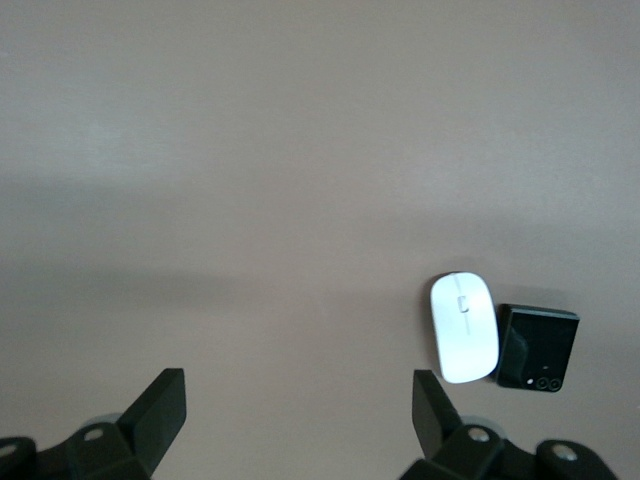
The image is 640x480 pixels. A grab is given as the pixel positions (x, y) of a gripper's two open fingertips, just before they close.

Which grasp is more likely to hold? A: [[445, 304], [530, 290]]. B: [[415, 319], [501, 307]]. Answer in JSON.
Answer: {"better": "B", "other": "finger_hits_object"}

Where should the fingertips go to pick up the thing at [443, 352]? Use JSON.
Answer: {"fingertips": [[420, 332], [498, 319]]}

